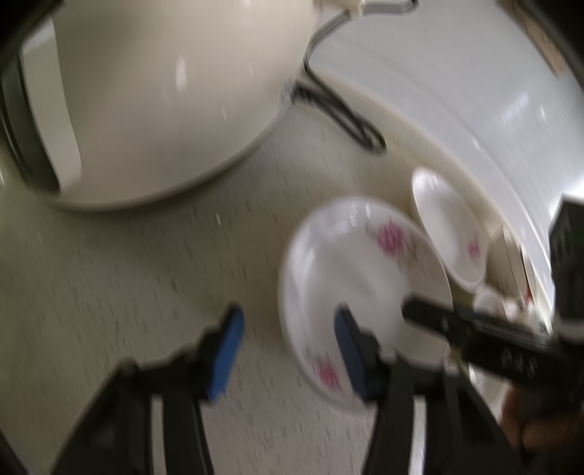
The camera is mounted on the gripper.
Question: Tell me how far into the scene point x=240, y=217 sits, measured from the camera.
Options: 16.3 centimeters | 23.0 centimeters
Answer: 16.3 centimeters

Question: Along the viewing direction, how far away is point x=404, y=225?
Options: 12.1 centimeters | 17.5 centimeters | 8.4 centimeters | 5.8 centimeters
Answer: 17.5 centimeters

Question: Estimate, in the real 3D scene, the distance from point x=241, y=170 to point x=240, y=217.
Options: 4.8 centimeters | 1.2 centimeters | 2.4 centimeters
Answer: 4.8 centimeters

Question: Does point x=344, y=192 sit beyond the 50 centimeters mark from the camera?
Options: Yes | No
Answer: No

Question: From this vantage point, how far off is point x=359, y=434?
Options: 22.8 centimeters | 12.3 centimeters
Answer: 12.3 centimeters

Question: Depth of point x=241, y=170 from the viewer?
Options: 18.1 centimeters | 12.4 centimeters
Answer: 18.1 centimeters

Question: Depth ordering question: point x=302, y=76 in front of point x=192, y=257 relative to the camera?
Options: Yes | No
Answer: No

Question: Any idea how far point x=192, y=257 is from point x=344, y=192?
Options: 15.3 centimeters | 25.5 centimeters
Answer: 15.3 centimeters

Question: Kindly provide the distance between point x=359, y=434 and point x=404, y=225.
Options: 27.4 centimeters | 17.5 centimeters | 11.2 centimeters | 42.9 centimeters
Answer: 17.5 centimeters

